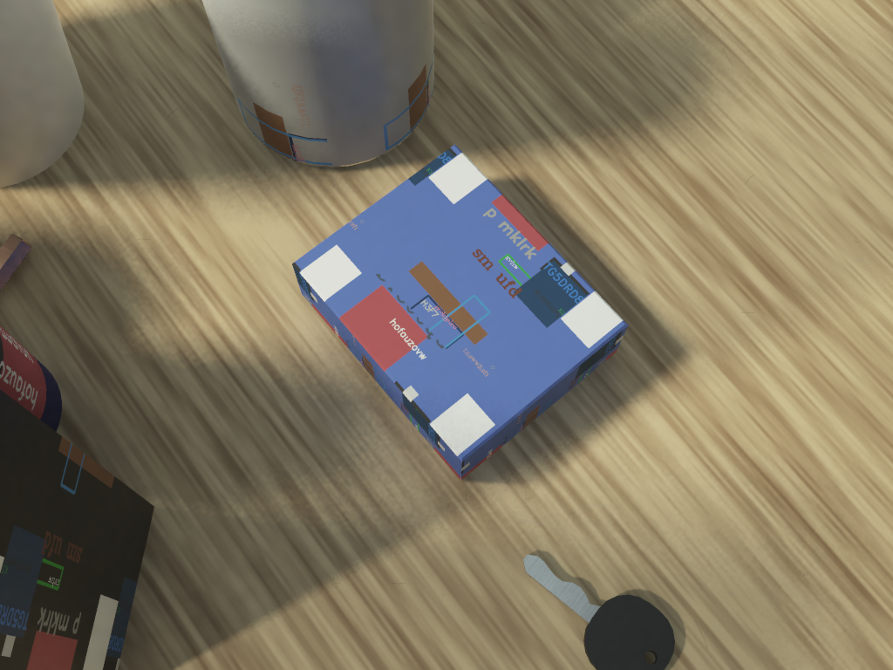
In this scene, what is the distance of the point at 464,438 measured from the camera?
32.1 cm

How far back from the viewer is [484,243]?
1.126ft

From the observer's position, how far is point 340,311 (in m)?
0.335

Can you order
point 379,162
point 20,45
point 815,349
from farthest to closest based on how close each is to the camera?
point 379,162, point 815,349, point 20,45

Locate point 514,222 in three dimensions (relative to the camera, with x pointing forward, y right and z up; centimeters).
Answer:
(34.6, 2.2, 3.7)

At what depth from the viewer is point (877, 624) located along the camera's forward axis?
328mm

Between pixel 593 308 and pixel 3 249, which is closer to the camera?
pixel 593 308

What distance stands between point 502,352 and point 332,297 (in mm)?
57

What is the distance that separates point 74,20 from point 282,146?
10.6 centimetres

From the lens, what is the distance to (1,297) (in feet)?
1.200

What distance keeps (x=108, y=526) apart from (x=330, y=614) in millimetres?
75

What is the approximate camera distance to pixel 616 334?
0.333 m

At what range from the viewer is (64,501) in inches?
10.40

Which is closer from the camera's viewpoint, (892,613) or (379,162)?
(892,613)

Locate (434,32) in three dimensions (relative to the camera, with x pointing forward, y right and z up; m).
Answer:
(0.404, -0.005, 0.116)

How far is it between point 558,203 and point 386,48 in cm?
8.9

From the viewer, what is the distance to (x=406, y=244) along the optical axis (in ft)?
1.125
